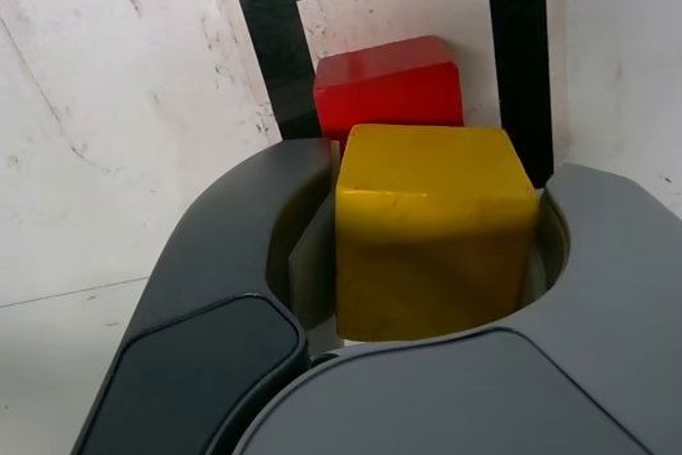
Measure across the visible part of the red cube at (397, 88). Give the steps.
Physical size ≈ 4.1 cm
Edge pixels: (314, 102), (459, 78)
Size in the image = √((459 − 314)² + (102 − 78)²) = 147 px
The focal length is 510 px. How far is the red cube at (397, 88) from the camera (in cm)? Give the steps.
Depth = focal length × physical size / size in the image = 510 × 4.1 / 147 = 14.2 cm
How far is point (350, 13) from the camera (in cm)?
16.6
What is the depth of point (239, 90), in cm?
17.9
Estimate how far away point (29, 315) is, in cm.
23.0
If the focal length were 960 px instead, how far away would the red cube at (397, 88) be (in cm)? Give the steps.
Depth = focal length × physical size / size in the image = 960 × 4.1 / 147 = 26.8 cm
